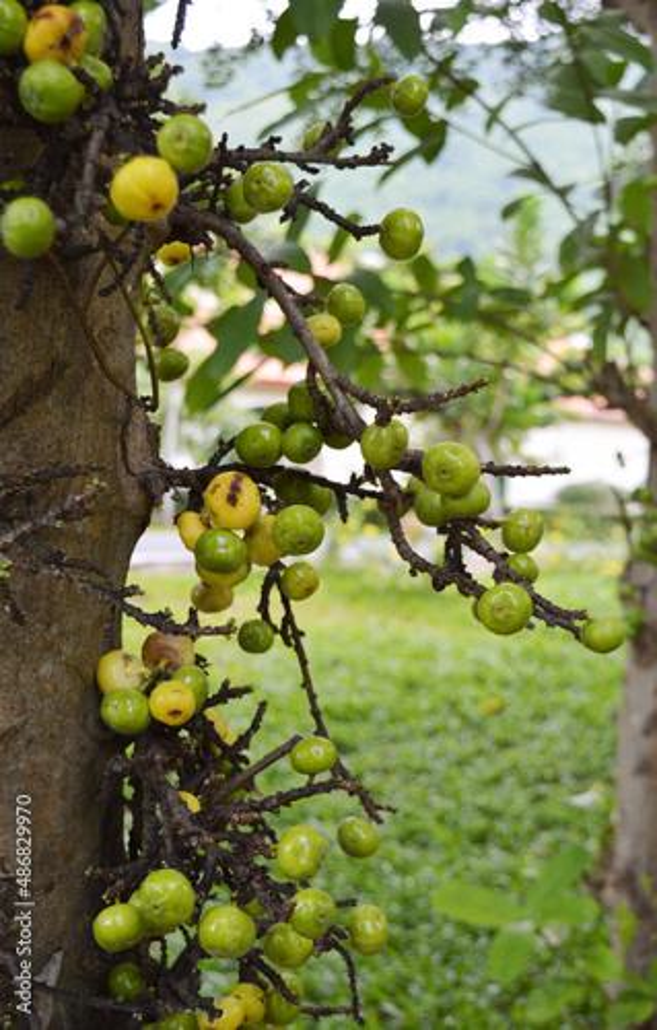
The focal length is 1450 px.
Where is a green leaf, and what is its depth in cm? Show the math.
Pixel: (225, 353)
Edge pixels: (190, 413), (258, 295)
Size in the image = sqrt((258 - 190)^2 + (413 - 295)^2) = 136 px
Real size: about 8.8 cm
Distance = focal length * real size / size in the image = 1450 * 8.8 / 136 = 93.8 cm
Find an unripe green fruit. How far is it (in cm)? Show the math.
Pixel: (50, 91)
Edge pixels: (23, 73), (75, 110)
Size in the image = sqrt((75 - 23)^2 + (110 - 73)^2) = 64 px
Real size: about 2.7 cm
Distance = focal length * real size / size in the image = 1450 * 2.7 / 64 = 61.2 cm
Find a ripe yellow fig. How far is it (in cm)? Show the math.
Pixel: (145, 188)
Edge pixels: (118, 209), (171, 169)
Size in the image = sqrt((171 - 118)^2 + (209 - 169)^2) = 66 px
Real size: about 2.8 cm
Distance = focal length * real size / size in the image = 1450 * 2.8 / 66 = 61.5 cm
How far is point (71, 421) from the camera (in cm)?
73.6
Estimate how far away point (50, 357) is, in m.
0.721
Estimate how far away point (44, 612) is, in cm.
72.3
